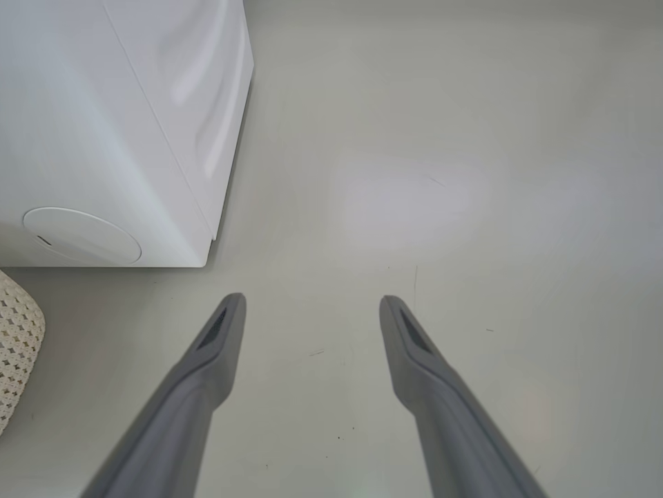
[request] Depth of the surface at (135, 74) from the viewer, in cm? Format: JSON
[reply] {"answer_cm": 21.6}
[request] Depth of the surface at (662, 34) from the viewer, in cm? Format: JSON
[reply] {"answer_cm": 63.1}
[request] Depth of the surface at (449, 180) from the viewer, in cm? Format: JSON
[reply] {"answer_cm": 43.5}
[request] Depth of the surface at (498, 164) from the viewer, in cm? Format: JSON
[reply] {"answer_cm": 44.9}
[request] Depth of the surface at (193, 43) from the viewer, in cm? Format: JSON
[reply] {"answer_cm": 30.7}
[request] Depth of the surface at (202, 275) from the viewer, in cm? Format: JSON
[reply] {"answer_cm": 36.4}
